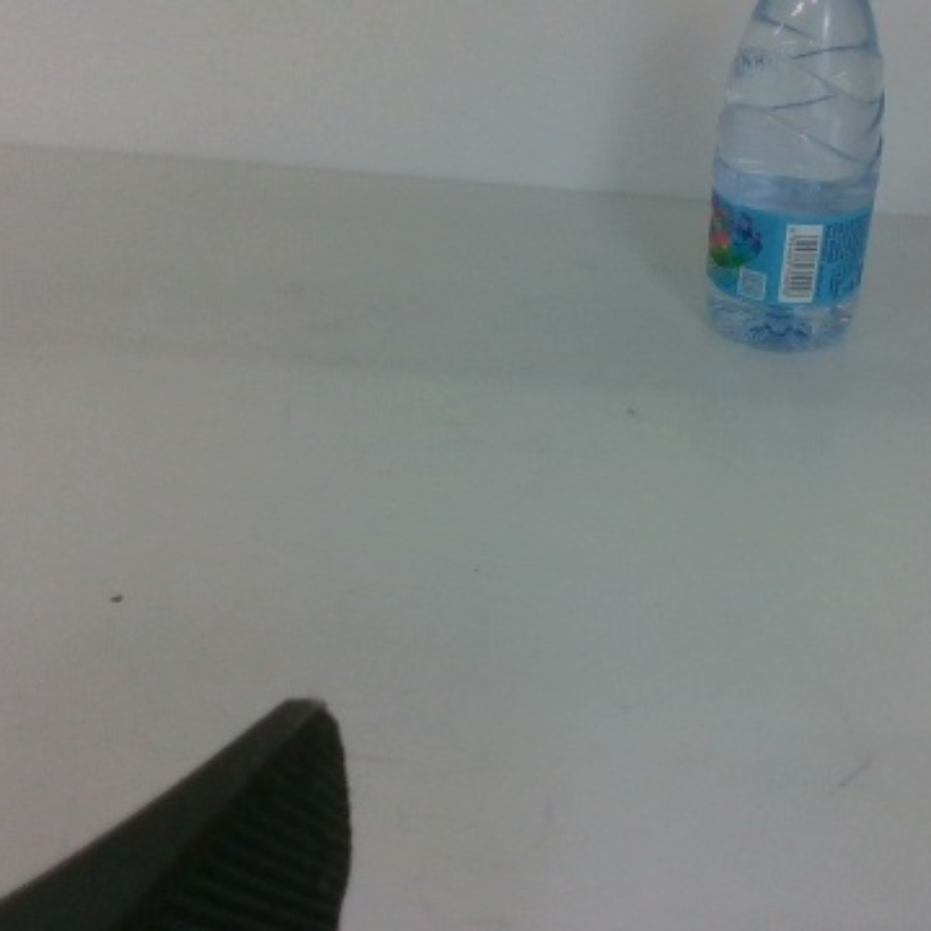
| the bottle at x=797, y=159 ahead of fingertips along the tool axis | 35.6 centimeters. |
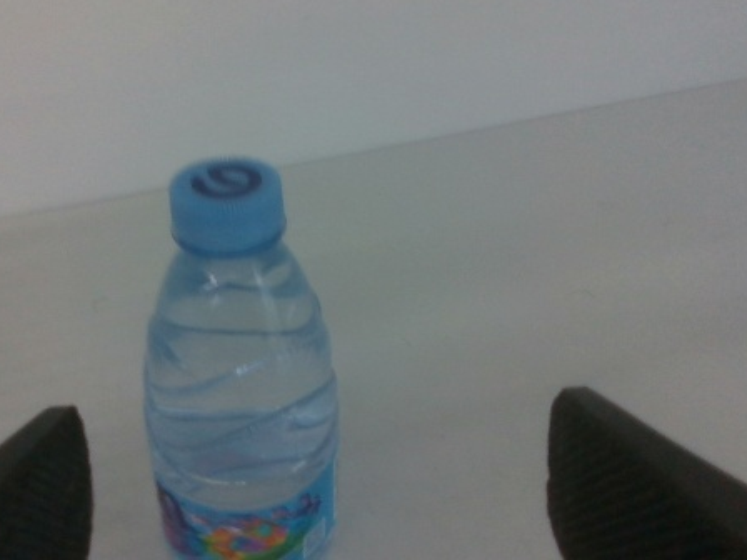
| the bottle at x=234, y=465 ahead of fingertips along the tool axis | 10.8 centimeters. |
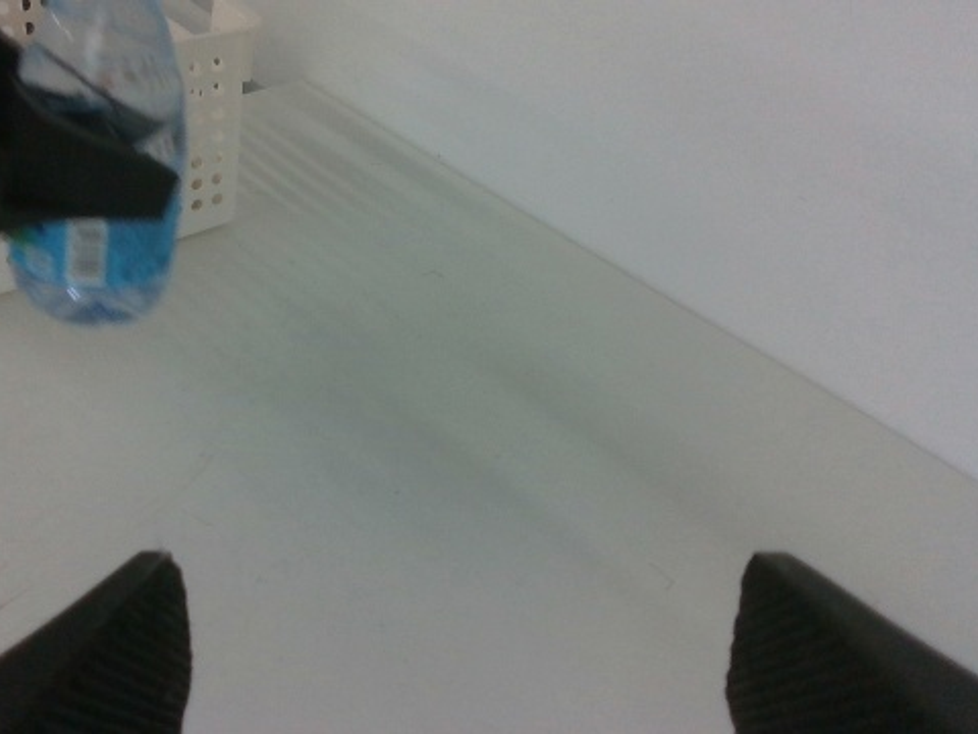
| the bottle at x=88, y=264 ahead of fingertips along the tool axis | 24.0 centimeters. |
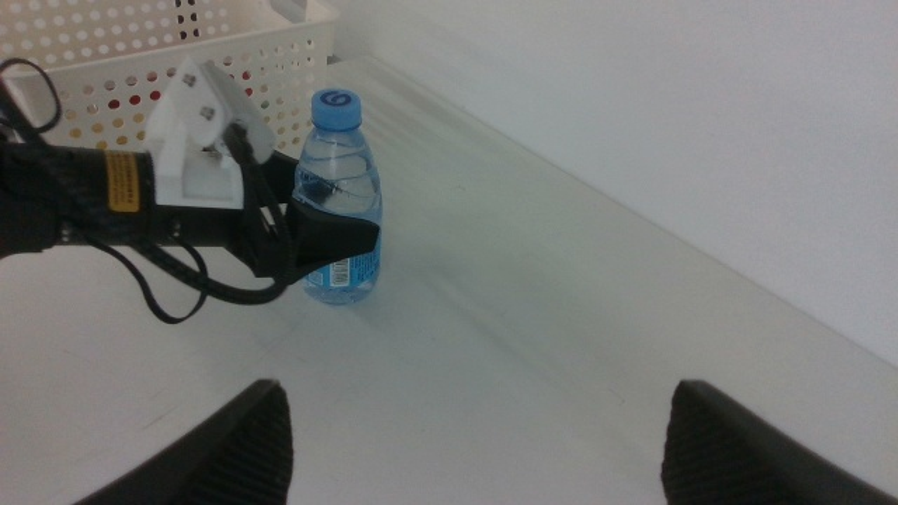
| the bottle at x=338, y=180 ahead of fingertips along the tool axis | 30.9 centimeters. |
